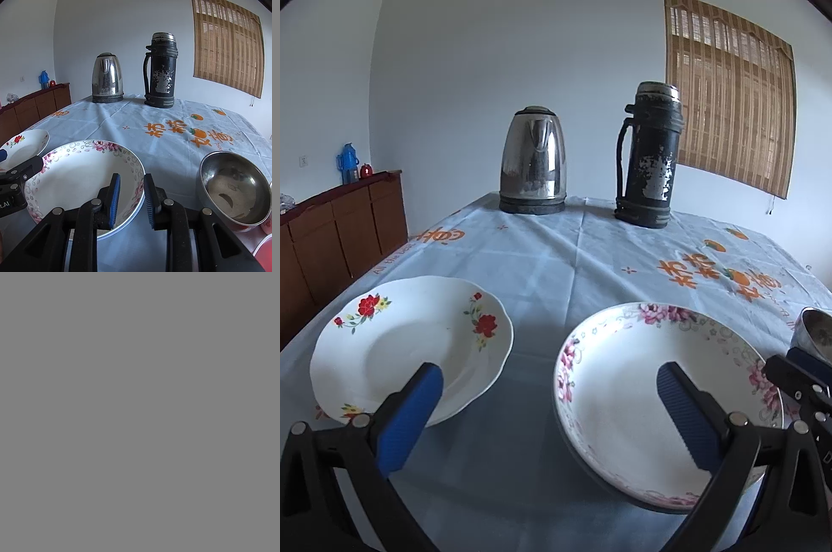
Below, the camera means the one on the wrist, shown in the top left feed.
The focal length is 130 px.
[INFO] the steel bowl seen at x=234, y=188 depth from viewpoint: 14 cm
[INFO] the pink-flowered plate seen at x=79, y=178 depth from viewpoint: 18 cm
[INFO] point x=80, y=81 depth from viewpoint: 203 cm
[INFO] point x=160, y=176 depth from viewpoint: 20 cm
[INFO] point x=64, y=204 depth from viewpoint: 14 cm
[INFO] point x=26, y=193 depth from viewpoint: 11 cm
